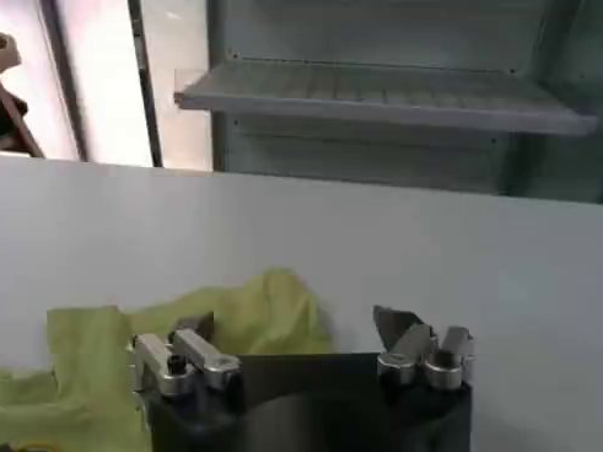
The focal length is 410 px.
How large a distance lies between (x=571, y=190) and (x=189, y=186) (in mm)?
923

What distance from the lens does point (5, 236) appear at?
0.299 metres

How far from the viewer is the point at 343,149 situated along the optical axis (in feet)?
4.224

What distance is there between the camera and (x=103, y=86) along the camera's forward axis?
1.566 metres

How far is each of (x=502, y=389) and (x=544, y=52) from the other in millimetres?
1185

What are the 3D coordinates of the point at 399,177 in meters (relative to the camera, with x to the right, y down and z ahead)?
(0.311, -0.154, 1.307)

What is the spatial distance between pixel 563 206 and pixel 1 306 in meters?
0.444

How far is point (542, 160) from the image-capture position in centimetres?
111.5

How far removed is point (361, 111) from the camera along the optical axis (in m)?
0.884

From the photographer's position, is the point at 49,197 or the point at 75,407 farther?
the point at 49,197

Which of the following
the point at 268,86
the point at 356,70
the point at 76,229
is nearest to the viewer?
the point at 76,229

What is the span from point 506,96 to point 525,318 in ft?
2.874

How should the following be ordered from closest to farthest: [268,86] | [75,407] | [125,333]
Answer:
[75,407], [125,333], [268,86]

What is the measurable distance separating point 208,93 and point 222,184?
607mm

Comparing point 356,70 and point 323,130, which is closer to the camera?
point 356,70

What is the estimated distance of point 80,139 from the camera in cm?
168.9

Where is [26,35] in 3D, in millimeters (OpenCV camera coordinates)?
(-1056, -732, 1522)

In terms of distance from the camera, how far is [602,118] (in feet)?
2.798

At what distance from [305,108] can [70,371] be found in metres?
0.780

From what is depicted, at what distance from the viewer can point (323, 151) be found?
1.297 m

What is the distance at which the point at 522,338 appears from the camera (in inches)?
9.17

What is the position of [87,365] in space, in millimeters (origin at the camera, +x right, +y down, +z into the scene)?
(-108, 70, 199)

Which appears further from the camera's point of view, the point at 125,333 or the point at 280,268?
the point at 280,268
